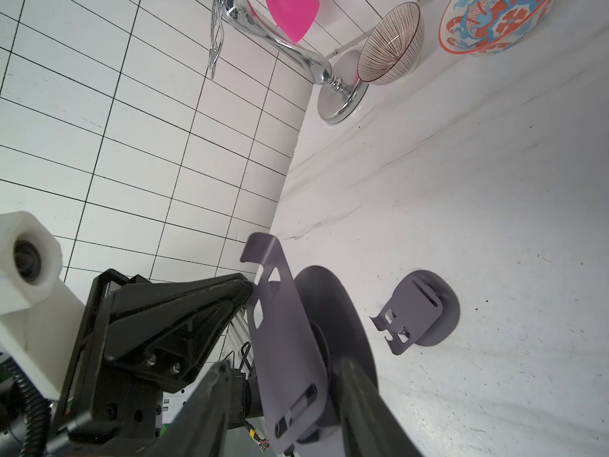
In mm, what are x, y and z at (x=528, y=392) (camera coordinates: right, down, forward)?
(204, 140, 252)

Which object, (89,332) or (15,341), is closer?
(15,341)

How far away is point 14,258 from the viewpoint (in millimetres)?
95

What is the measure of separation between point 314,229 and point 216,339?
0.409 meters

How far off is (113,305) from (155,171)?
1.831 ft

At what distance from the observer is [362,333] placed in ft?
0.340

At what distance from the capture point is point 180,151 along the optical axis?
63.2 centimetres

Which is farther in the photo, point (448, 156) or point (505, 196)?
point (448, 156)

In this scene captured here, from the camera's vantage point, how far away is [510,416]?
257 millimetres

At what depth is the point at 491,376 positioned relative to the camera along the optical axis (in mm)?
275

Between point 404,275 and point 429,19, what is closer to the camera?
point 404,275

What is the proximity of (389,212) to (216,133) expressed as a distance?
50.2cm

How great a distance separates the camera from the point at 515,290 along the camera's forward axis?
0.276 m

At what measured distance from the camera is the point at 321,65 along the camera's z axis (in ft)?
1.772

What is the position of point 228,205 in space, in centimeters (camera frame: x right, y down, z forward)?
(-22.2, -6.1, 72.1)

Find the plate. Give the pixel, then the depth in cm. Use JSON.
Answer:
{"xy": [286, 336], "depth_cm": 12.3}

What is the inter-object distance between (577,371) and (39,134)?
2.829ft

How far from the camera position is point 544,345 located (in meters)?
0.252
